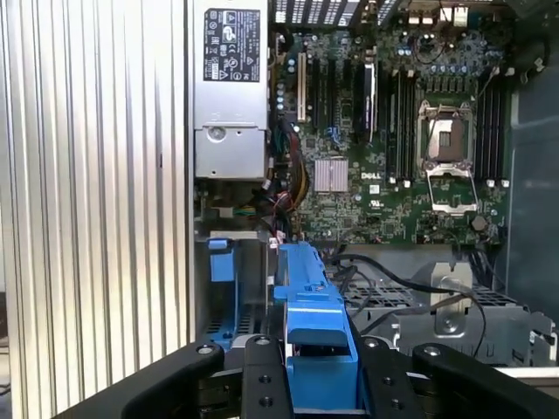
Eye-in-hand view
<question>Can you tell how far the spot at pixel 66,352 is from the camera?
[a] 0.800 m
[b] 1.277 m
[c] 0.502 m</question>
<answer>c</answer>
<question>Please determine whether the spot at pixel 53,329 is closer to the camera than the spot at pixel 509,303.
[a] Yes
[b] No</question>
<answer>b</answer>
<question>Need depth of the spot at pixel 166,99 from the camera.
[a] 0.485 m
[b] 0.906 m</question>
<answer>a</answer>
<question>What's the range from the camera to the spot at pixel 31,140?
[a] 0.490 m
[b] 0.290 m</question>
<answer>a</answer>
